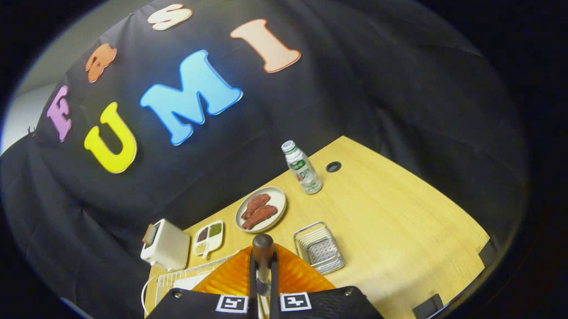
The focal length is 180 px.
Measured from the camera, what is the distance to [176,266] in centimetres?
42.2

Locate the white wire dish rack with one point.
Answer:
(176,284)

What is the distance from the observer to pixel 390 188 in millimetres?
392

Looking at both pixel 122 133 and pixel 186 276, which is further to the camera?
pixel 122 133

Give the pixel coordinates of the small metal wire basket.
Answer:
(319, 247)

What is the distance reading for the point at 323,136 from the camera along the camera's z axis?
75.3cm

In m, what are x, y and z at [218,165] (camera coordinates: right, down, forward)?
(-0.251, 0.024, 0.668)

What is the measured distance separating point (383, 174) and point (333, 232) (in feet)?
0.745

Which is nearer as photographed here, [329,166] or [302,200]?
[302,200]

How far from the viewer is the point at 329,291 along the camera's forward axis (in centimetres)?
6.2

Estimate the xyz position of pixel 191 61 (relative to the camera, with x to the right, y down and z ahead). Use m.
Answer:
(-0.322, -0.427, 0.509)

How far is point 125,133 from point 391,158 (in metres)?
1.190

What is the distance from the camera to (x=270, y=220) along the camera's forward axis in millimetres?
496

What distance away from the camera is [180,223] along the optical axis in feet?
2.269

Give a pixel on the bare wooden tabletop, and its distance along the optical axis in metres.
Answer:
(403, 229), 0.281 metres

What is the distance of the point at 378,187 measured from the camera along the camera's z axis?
419 mm

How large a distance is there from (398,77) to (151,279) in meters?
1.357

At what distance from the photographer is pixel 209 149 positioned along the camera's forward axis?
2.094 feet

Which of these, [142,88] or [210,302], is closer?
[210,302]

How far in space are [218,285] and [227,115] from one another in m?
0.632
